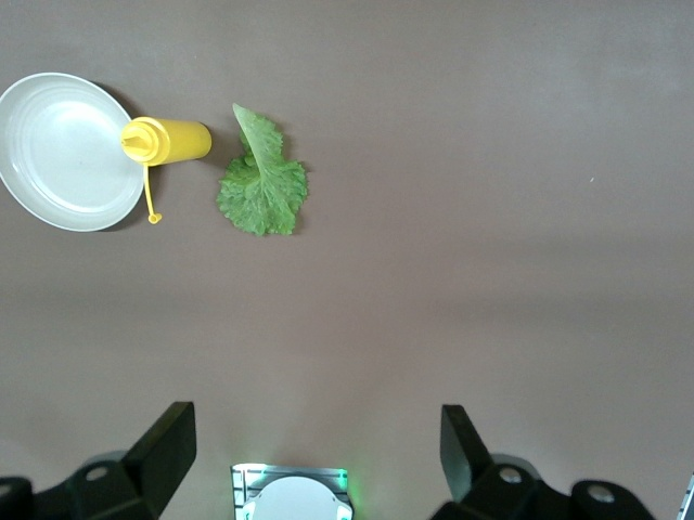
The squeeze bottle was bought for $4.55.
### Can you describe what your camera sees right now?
I see a plain greyish-brown surface with a white round plate, a yellow squeeze bottle lying on its side and a green leaf towards the upper left. Two black gripper fingers reach in from the bottom corners, with a pale rounded object showing greenish light between them at the bottom edge.

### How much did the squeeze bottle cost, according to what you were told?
$4.55

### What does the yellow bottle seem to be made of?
Plastic

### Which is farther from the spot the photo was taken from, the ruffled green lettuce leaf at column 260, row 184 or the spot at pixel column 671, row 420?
The spot at pixel column 671, row 420 is the more distant one.

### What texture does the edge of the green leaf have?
Ruffled and frilly

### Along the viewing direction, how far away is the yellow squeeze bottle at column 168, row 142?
It's 420mm away.

